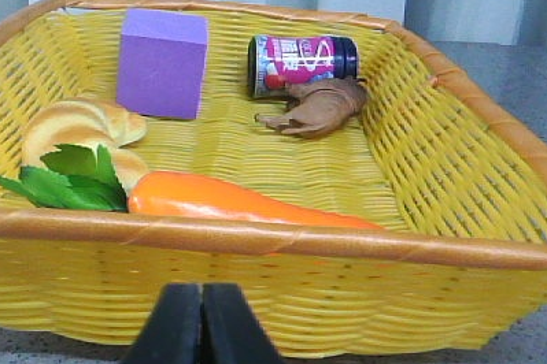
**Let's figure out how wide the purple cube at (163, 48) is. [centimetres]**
5.8 cm

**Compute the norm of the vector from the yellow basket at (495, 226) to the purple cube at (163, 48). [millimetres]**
248 mm

